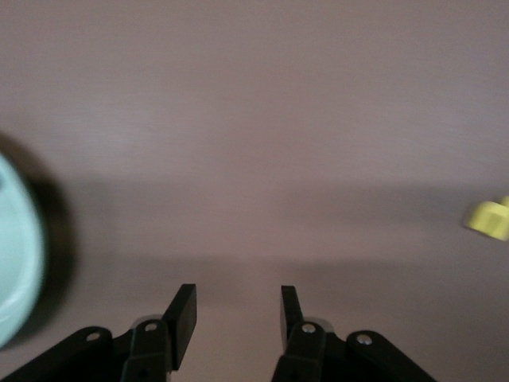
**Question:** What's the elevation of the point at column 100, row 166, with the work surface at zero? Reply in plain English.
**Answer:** Relative to the work surface, the height of the point at column 100, row 166 is 0.000 m.

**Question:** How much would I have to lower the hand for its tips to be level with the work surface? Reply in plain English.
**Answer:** To bring its tips level with the work surface, the hand must descend 0.087 m.

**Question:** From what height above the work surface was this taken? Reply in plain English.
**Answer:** The lens's height over the work surface is 0.245 m.

